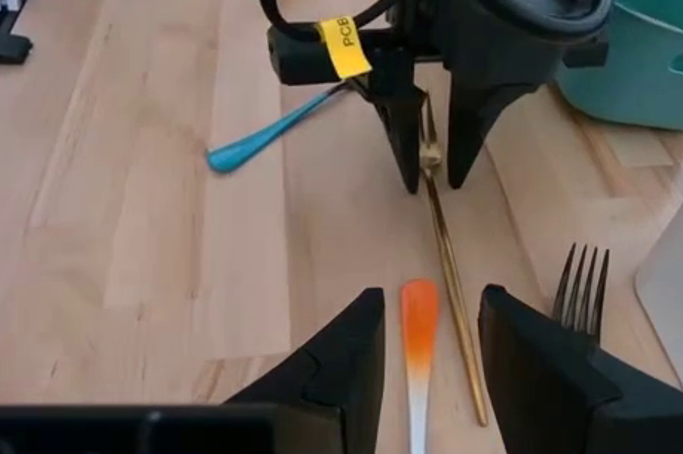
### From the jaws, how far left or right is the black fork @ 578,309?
9.2 cm right

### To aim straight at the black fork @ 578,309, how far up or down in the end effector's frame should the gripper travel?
8.2 cm down

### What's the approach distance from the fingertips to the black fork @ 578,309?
13.4 cm

